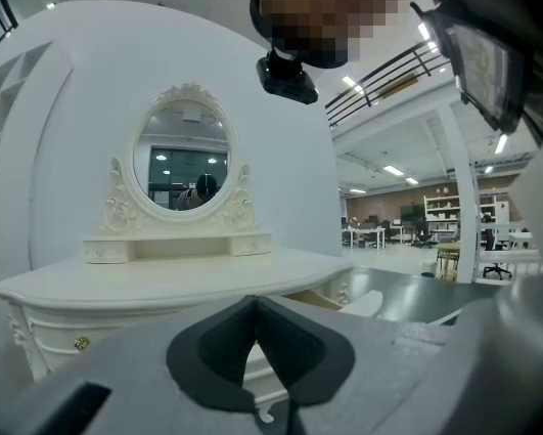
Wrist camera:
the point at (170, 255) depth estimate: 19.9 in.
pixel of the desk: (163, 284)
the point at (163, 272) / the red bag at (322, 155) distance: Red bag not visible.
